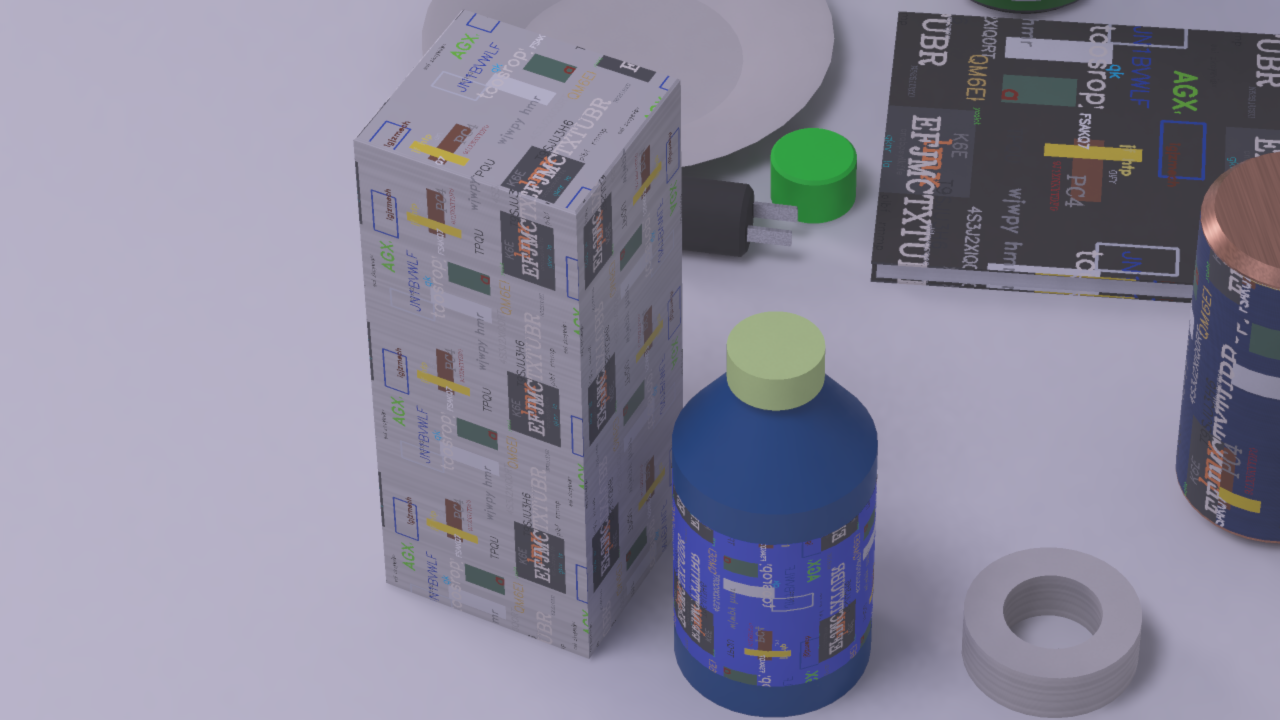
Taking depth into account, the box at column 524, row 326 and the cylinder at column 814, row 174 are 0.25 metres apart.
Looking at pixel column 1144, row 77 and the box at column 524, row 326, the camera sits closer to the box at column 524, row 326.
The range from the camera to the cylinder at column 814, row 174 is 1.60 metres.
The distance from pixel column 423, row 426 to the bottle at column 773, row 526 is 0.12 metres.
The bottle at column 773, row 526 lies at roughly 1.39 metres from the camera.
